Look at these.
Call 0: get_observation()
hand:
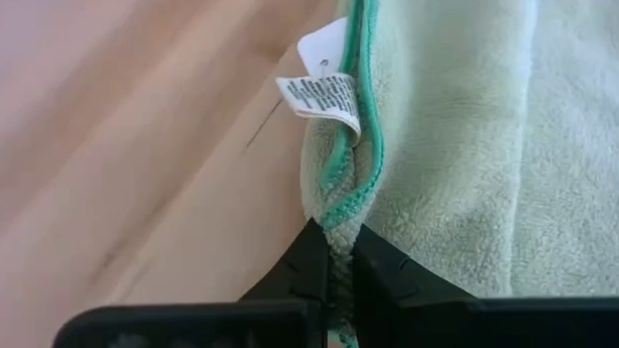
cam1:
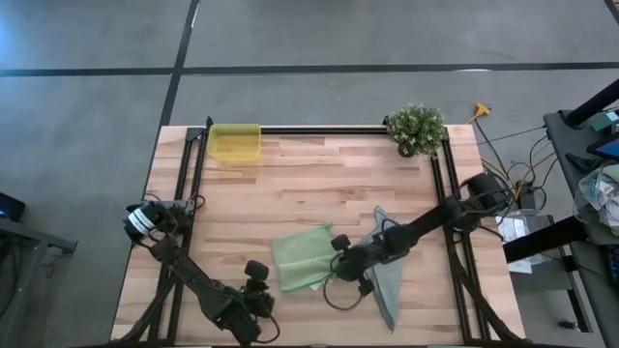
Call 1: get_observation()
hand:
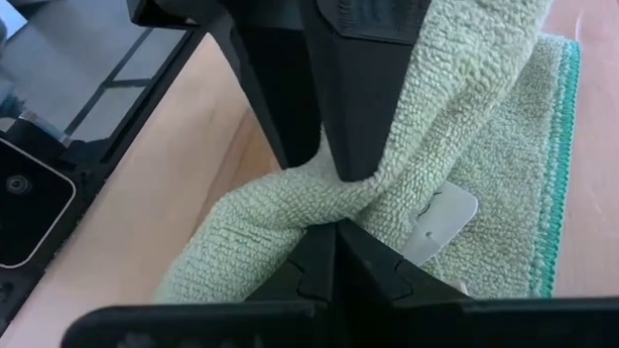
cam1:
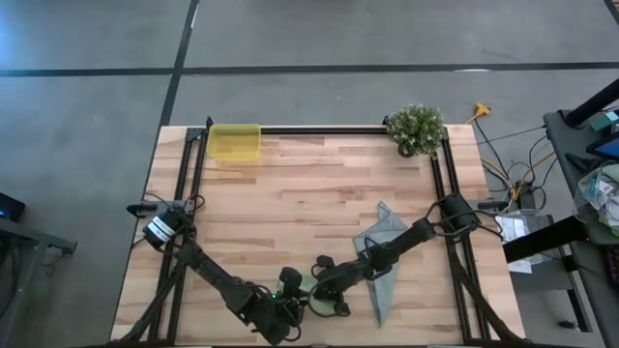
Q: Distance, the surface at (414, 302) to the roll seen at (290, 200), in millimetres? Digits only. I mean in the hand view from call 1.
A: 47
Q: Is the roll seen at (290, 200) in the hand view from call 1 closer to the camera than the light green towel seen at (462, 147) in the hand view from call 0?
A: yes
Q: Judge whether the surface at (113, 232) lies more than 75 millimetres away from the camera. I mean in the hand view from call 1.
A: yes
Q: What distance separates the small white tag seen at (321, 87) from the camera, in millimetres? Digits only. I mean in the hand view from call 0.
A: 116
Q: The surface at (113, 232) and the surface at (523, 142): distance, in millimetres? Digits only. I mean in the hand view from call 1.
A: 166
